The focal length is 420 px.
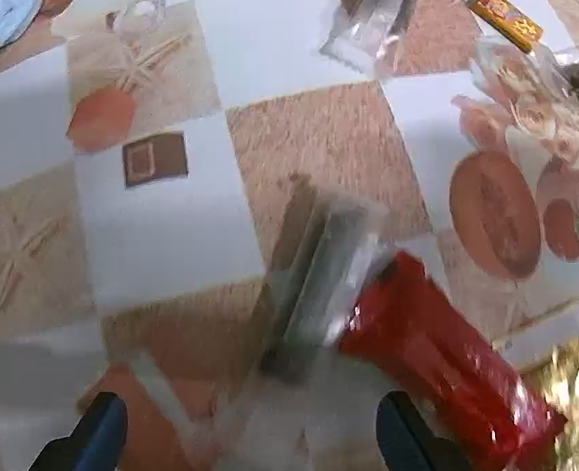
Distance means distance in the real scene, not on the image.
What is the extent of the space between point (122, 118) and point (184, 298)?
0.245 feet

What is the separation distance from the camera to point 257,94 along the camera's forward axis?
0.154m

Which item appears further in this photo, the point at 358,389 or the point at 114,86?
the point at 114,86

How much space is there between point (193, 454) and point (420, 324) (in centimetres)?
8.8

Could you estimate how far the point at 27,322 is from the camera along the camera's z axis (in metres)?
0.135

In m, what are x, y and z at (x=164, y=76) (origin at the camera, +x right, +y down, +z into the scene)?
(-0.048, -0.064, 0.155)

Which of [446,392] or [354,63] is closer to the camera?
[446,392]

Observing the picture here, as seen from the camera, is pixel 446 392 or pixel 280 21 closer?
pixel 446 392

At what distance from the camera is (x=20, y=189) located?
5.72 inches

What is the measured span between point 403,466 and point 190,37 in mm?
169

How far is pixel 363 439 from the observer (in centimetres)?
13.1

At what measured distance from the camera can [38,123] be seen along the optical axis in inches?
5.95

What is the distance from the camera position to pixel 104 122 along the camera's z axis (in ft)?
0.496

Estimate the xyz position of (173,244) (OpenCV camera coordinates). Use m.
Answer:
(-0.040, 0.003, 0.142)

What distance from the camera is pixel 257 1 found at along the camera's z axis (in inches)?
6.44

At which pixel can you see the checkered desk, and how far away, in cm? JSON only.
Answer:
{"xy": [151, 206], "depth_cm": 14.5}

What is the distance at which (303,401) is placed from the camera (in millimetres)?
133

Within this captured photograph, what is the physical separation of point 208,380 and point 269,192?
67mm
